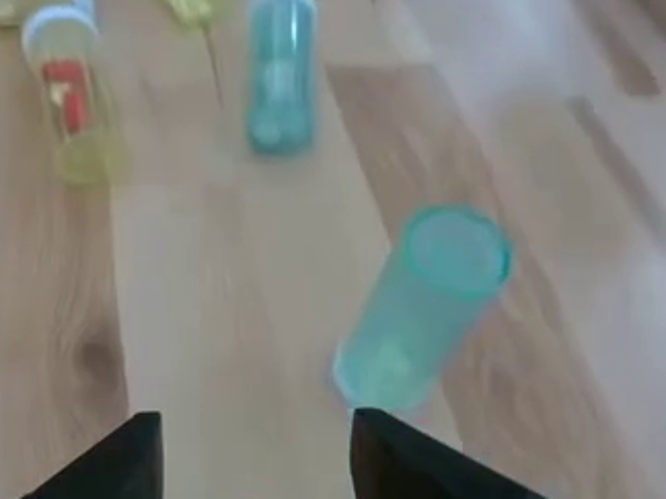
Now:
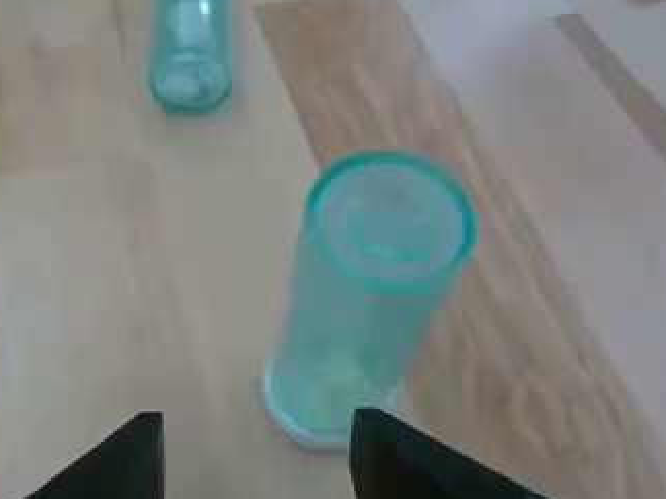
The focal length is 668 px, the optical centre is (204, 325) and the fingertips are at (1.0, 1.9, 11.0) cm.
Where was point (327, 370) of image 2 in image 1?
[386, 360]
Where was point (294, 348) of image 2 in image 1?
[367, 341]
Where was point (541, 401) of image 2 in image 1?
[539, 396]
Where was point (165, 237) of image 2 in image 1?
[254, 249]
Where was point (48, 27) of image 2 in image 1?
[154, 68]
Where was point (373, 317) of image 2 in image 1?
[436, 317]
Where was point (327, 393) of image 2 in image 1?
[385, 378]
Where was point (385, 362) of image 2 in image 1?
[430, 357]
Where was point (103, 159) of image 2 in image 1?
[204, 183]
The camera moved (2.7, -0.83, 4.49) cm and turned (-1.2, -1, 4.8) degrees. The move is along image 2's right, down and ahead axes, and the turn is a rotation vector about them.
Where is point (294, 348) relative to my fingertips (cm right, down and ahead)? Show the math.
Match in image 1: (367, 341)
Lens distortion: small
With the camera's turn undone = (367, 341) rotated by (1.2, 1, -4.8) degrees = (380, 313)
Parallax in x = 380 - 294 = 86 px
Pixels from centre = 380 - 204 = 176 px
Depth = (focal length * move right - pixels from centre * move ahead) / parallax = (668 * 2.7 - 176 * 4.49) / 86 = (1803.6 - 790.24) / 86 = 1013.36 / 86 = 11.8 cm
Right of the camera = (x - centre x) * depth / focal length = (294 - 204) * 11.8 / 668 = 1.6 cm
Down from the camera = (y - centre y) * depth / focal length = (348 - 325) * 11.8 / 668 = 0.4 cm
From the fingertips = (right, down, depth) - fingertips = (1.6, 0.4, 11.8) - (1.0, 1.9, 11.0) = (0.6, -1.5, 0.8) cm
Between the fingers? maybe
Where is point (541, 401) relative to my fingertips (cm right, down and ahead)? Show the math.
Match in image 1: (539, 396)
Lens distortion: small
With the camera's turn undone = (539, 396) rotated by (1.2, 1, -4.8) degrees = (557, 354)
Parallax in y = 354 - 401 = -47 px
Pixels from centre = 354 - 325 = 29 px
Depth = (focal length * move down - pixels from centre * move ahead) / parallax = (668 * (-0.83) - 29 * 4.49) / (-47) = (-554.44 - 130.21) / (-47) = -684.65 / (-47) = 14.6 cm
Right of the camera = (x - centre x) * depth / focal length = (541 - 204) * 14.6 / 668 = 7.4 cm
Down from the camera = (y - centre y) * depth / focal length = (401 - 325) * 14.6 / 668 = 1.7 cm
From the fingertips = (right, down, depth) - fingertips = (7.4, 1.7, 14.6) - (1.0, 1.9, 11.0) = (6.4, -0.2, 3.6) cm
Between the fingers? no
